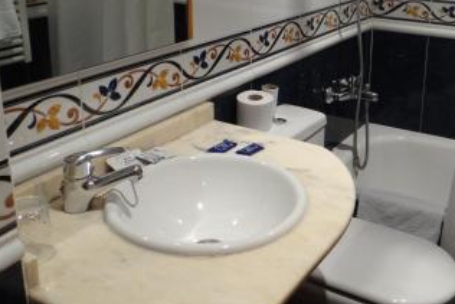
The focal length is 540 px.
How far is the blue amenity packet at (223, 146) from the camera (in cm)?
137.7
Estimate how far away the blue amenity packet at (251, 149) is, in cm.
136.1
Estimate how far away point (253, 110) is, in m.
1.643
